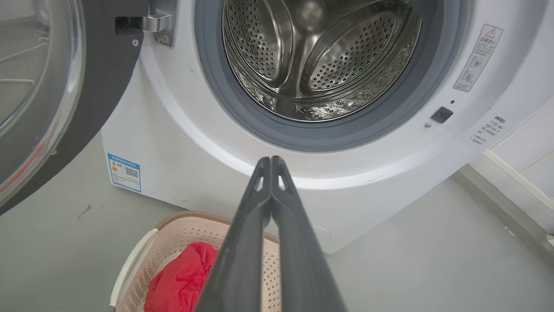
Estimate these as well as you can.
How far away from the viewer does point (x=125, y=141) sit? 15.7 inches
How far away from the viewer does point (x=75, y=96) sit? 5.5 inches
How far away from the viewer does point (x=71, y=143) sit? 9.5 inches
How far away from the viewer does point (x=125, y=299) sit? 11.6 inches
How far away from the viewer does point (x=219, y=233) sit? 17.5 inches
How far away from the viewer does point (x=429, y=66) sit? 10.8 inches
